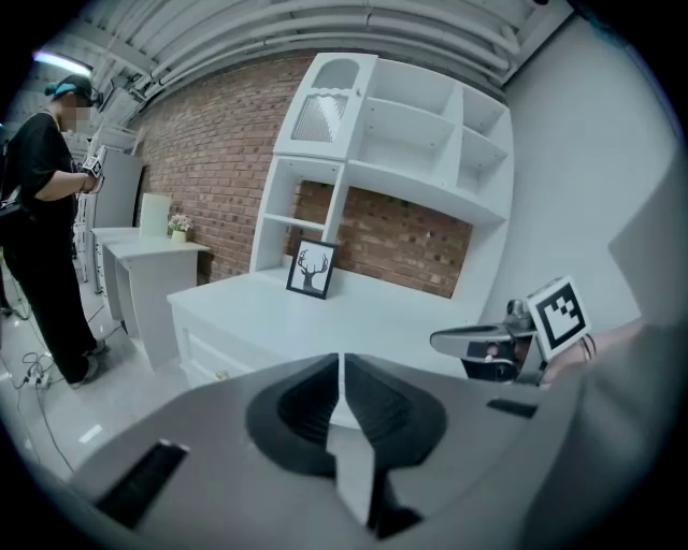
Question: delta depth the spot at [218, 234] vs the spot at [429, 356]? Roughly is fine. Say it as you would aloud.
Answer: fifty-eight centimetres

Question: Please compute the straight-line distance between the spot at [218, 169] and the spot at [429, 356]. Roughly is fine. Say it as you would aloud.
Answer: one hundred fifty-five centimetres

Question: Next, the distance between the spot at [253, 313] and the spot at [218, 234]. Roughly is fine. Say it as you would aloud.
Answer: ninety-four centimetres

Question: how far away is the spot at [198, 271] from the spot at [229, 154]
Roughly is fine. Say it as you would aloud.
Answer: ninety centimetres

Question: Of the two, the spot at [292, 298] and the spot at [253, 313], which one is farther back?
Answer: the spot at [292, 298]

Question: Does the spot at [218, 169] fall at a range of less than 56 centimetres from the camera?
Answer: no

